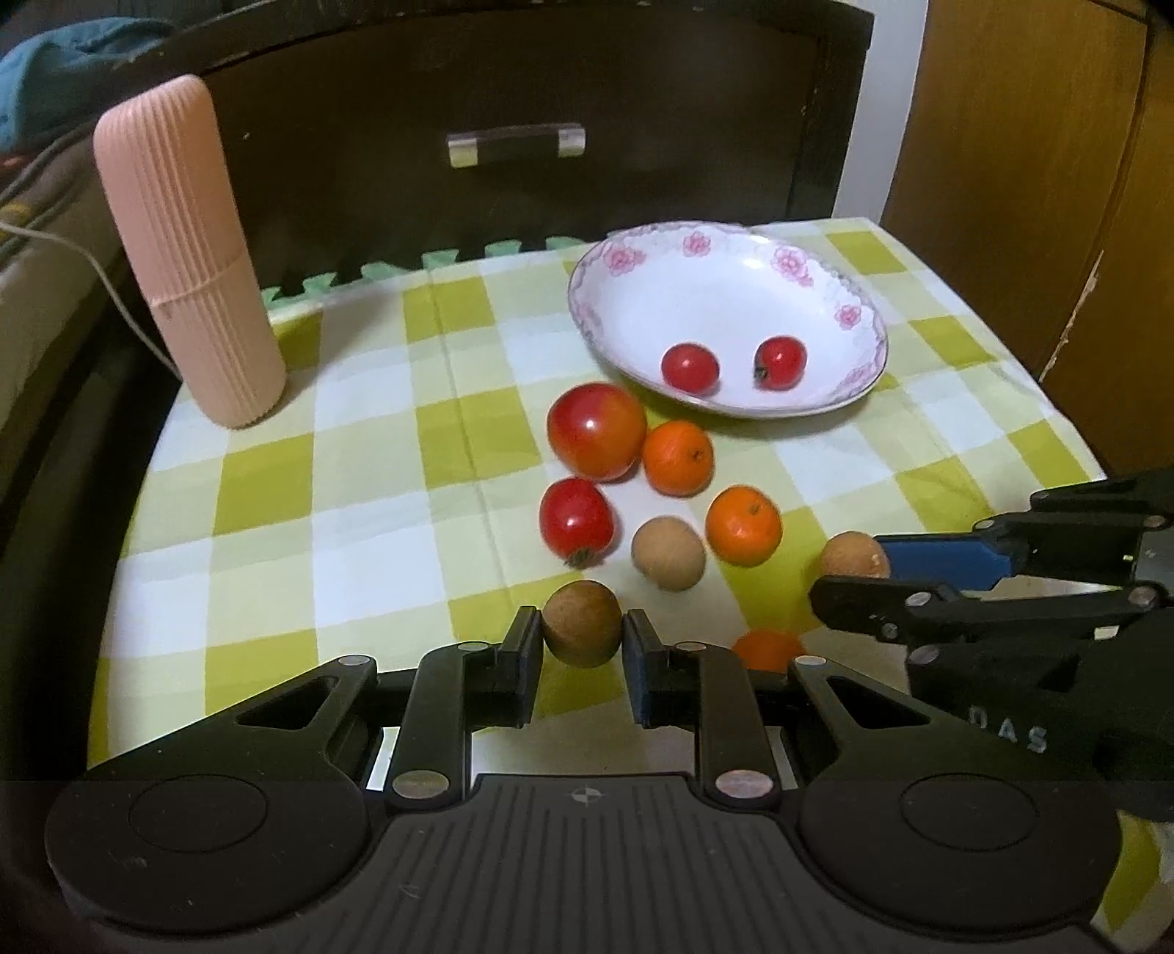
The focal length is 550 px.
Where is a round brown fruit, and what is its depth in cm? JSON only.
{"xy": [580, 617], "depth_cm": 14.5}
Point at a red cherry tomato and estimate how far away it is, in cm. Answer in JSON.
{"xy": [577, 521], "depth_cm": 21.1}
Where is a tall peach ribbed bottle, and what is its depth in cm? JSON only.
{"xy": [202, 263], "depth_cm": 18.5}
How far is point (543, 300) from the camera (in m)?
0.333
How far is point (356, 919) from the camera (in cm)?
3.7
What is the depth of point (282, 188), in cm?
29.2
